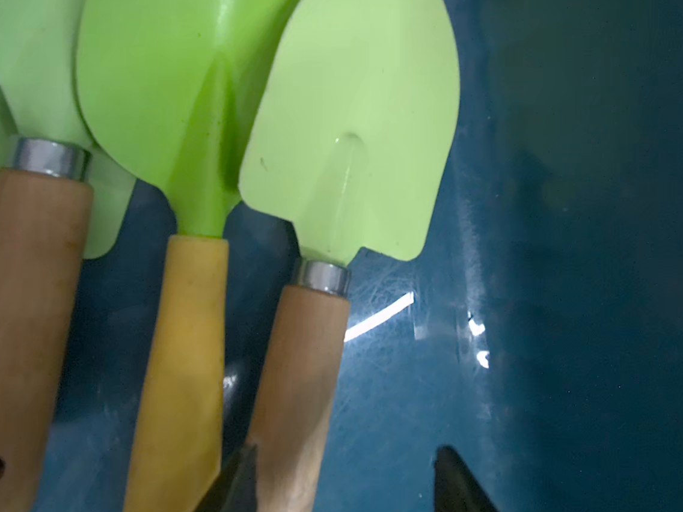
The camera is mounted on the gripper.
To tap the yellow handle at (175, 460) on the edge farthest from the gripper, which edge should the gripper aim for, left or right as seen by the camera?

left

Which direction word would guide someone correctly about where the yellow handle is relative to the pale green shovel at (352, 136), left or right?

left

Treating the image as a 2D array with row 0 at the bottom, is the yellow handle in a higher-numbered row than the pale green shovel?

no

